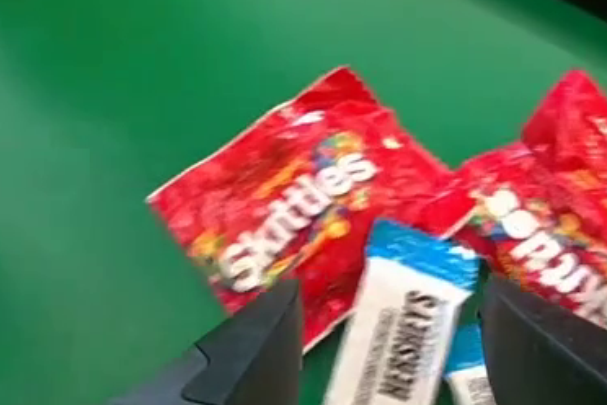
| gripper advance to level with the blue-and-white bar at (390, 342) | 3.4 cm |
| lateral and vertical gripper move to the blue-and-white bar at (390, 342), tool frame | right 0.1 cm, down 3.4 cm |
